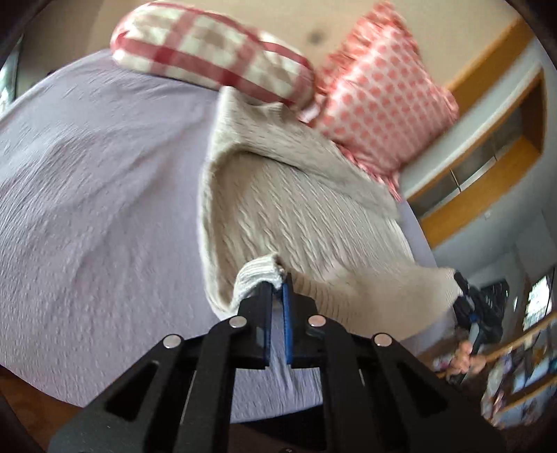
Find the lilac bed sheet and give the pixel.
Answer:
(87, 208)

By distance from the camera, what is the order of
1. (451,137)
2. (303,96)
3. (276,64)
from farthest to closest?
1. (451,137)
2. (303,96)
3. (276,64)

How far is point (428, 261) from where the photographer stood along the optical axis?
20.76 inches

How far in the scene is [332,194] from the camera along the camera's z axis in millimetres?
341

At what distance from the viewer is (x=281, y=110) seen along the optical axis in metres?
0.40

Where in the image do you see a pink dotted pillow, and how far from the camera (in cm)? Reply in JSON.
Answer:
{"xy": [375, 101], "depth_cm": 42.2}

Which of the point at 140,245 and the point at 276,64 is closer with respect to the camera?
the point at 140,245

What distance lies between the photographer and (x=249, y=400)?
0.386 feet

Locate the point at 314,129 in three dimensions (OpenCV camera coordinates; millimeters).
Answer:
(89, -233, 467)

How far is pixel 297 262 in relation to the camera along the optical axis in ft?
0.67

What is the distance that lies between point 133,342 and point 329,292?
0.490 feet

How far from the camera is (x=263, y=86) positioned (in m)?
0.34

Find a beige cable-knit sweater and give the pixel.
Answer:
(299, 208)

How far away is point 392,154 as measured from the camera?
0.56 metres

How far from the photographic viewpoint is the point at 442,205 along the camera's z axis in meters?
1.52

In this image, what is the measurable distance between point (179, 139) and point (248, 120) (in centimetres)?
14.0

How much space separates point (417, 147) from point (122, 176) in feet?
2.48

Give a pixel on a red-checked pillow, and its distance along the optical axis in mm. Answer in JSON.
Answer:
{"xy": [209, 52], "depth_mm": 259}

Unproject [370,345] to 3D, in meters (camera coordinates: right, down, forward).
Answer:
(0.035, 0.043, 0.065)

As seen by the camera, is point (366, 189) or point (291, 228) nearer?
point (291, 228)

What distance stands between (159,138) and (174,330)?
190mm
